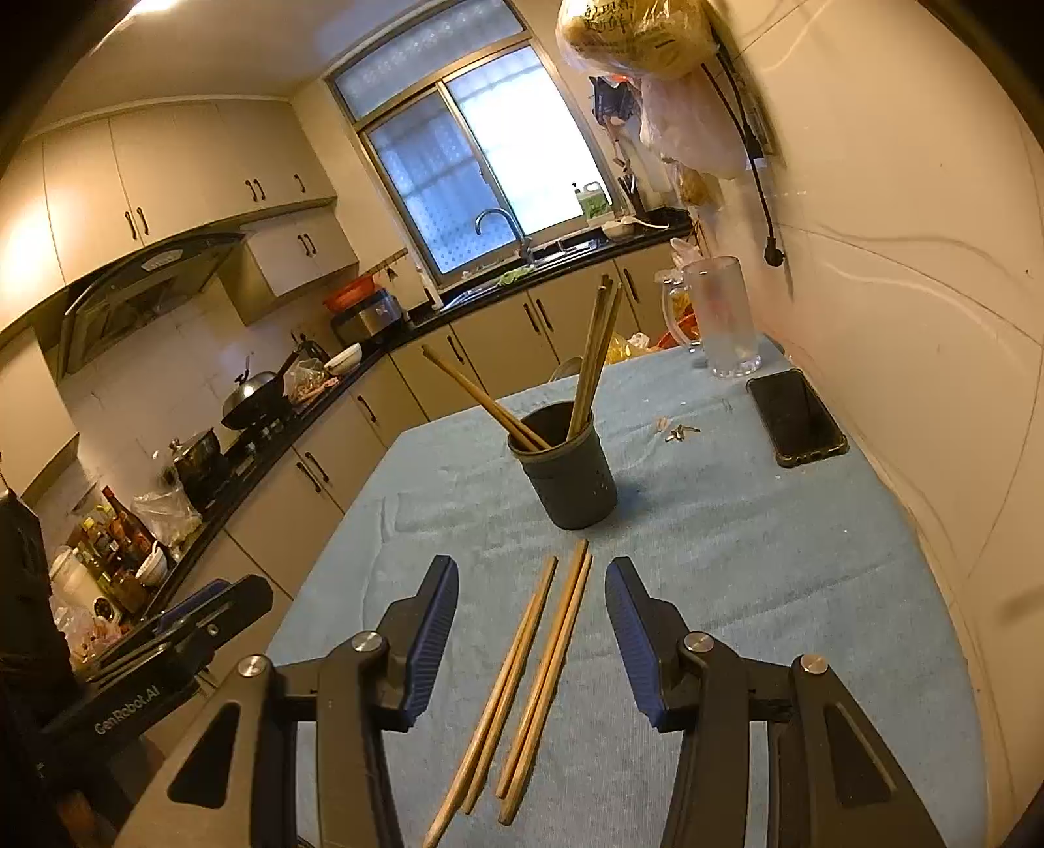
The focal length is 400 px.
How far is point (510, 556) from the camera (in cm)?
39.2
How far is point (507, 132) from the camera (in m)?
1.56
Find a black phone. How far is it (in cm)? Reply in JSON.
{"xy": [802, 428], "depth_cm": 33.8}
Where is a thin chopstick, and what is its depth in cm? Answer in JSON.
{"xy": [523, 770], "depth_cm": 20.5}
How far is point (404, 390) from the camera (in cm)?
180.7
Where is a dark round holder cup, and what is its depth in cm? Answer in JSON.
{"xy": [571, 478], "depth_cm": 35.0}
